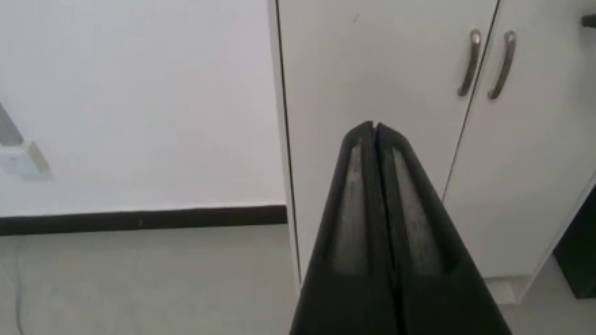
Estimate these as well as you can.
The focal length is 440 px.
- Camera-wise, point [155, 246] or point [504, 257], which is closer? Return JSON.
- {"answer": "point [504, 257]"}
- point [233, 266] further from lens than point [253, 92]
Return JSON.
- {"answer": true}
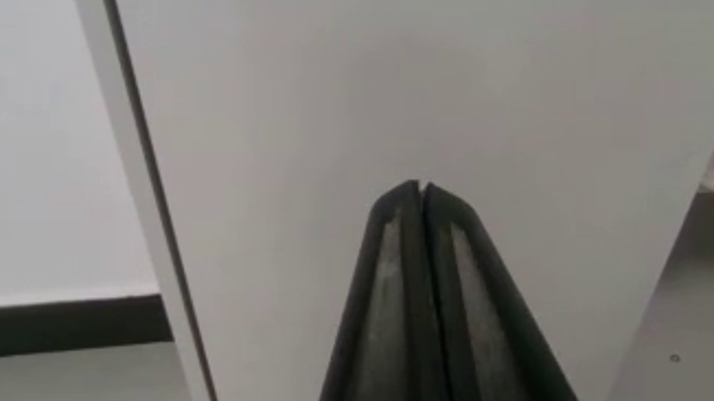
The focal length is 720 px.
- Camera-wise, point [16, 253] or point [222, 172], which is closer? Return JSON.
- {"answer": "point [222, 172]"}
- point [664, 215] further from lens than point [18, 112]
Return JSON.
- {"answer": false}
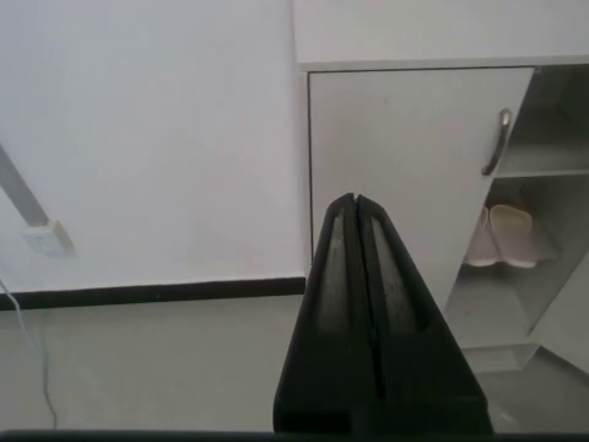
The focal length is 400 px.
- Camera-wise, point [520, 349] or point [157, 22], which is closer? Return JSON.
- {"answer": "point [157, 22]"}
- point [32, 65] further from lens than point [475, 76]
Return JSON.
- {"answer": true}
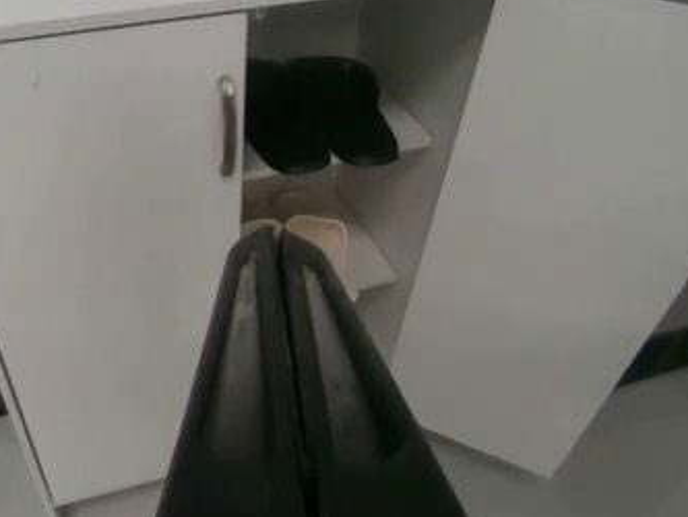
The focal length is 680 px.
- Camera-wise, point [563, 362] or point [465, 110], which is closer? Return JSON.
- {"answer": "point [465, 110]"}
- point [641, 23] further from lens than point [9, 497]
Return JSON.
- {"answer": false}
